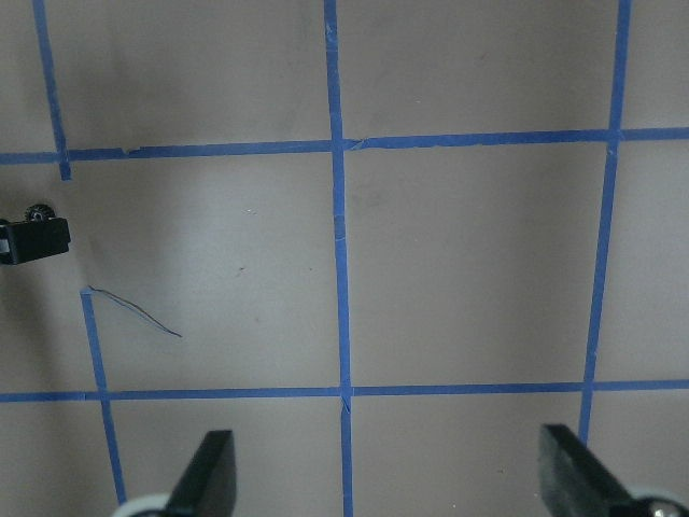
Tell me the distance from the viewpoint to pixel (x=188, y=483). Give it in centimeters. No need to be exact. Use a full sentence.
The camera is separated from pixel (x=188, y=483) by 12 centimeters.

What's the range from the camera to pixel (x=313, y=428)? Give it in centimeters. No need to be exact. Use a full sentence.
Measured from the camera, pixel (x=313, y=428) is 51 centimeters away.

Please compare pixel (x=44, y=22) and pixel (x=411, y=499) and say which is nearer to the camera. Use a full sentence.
Between pixel (x=44, y=22) and pixel (x=411, y=499), the one that comes first in depth is pixel (x=44, y=22).

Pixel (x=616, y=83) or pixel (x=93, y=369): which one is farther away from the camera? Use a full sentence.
Between pixel (x=616, y=83) and pixel (x=93, y=369), the object deeper in the scene is pixel (x=93, y=369).

